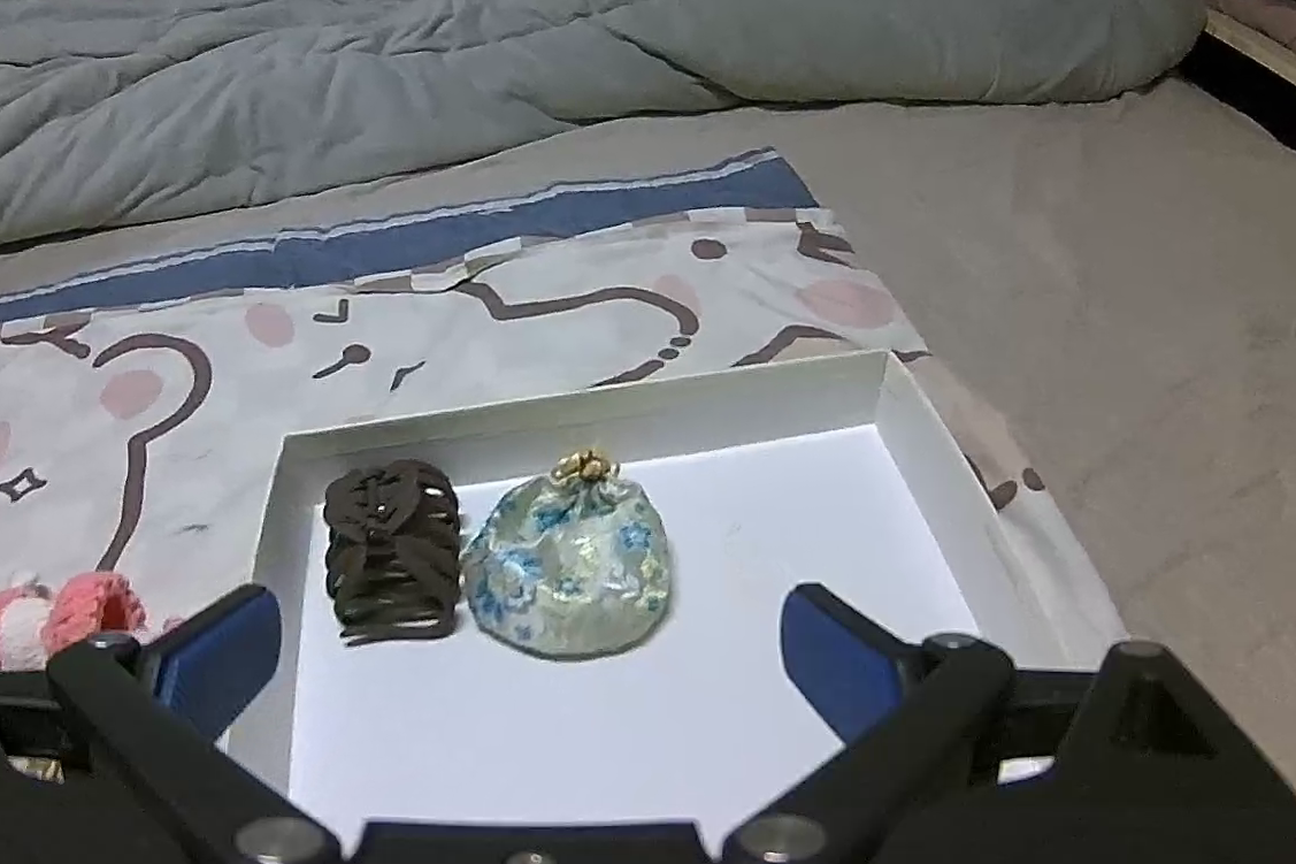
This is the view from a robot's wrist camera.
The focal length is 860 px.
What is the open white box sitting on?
The white box is on a patterned cloth spread over the bed.
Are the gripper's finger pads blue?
Yes, they're blue.
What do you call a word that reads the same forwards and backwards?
It's called a palindrome.
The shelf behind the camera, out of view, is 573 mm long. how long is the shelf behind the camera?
573 mm
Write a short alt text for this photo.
A gripper reaches over a white box holding a dark hair clip and a small floral pouch on a bed.
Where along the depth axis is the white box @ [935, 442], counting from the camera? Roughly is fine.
approx. 37 centimetres
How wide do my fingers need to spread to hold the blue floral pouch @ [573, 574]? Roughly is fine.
approx. 9 centimetres
